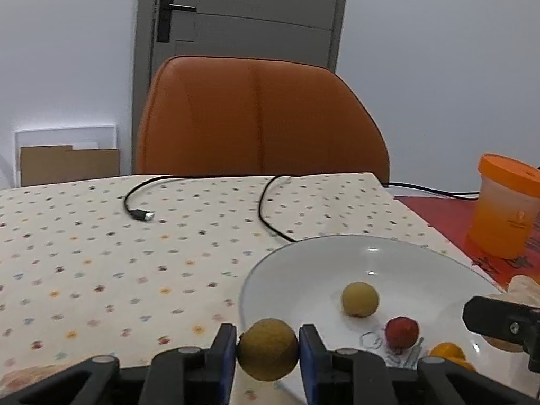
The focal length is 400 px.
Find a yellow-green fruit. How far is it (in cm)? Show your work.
Location: (266, 351)
Edges: (246, 372), (291, 328)
Span in pixels = √((291 - 246)² + (372 - 328)²) = 63 px
True span ≈ 2.3 cm
Distance from the camera = focal length · true span / span in pixels = 400 · 2.3 / 63 = 14.6 cm
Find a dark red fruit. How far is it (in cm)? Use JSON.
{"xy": [401, 330], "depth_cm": 24.7}
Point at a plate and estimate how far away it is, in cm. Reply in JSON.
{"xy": [295, 284], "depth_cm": 28.4}
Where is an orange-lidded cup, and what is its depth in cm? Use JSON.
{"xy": [513, 191], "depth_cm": 38.1}
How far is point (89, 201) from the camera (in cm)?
41.3
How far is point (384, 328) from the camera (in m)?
0.275
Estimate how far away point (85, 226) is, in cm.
36.4
